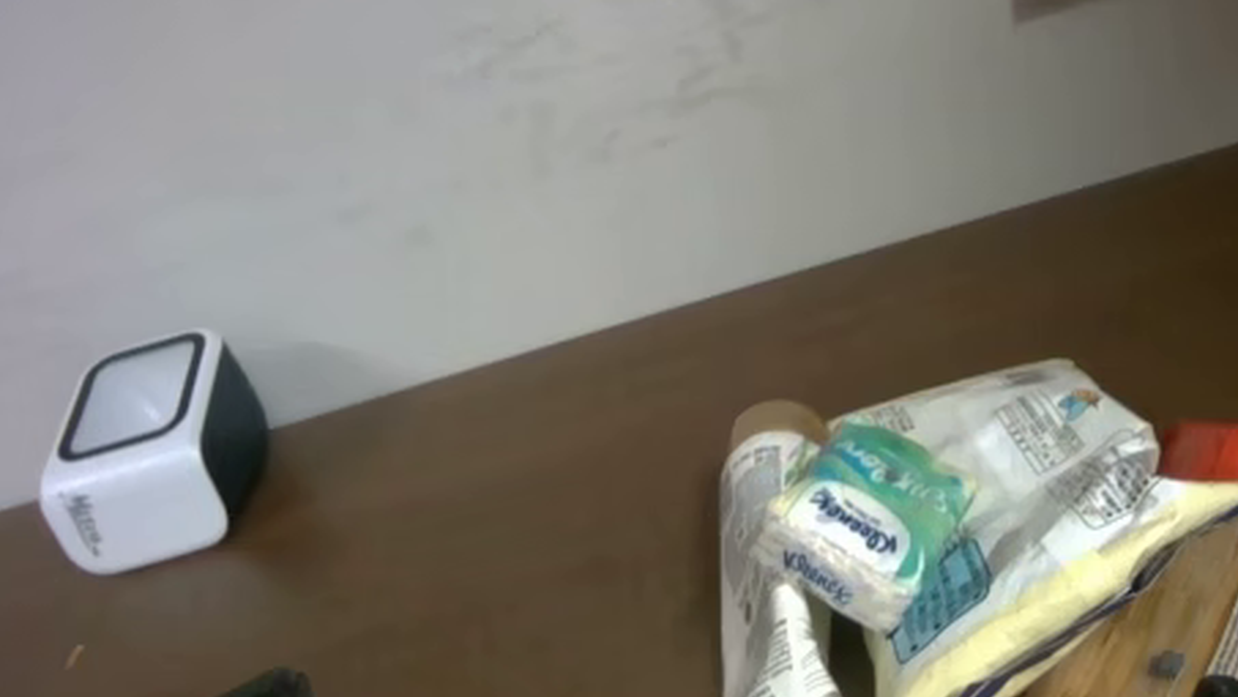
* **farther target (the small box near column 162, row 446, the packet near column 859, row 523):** small box
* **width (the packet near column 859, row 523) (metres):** 0.046
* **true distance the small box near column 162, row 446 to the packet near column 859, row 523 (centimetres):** 40.6
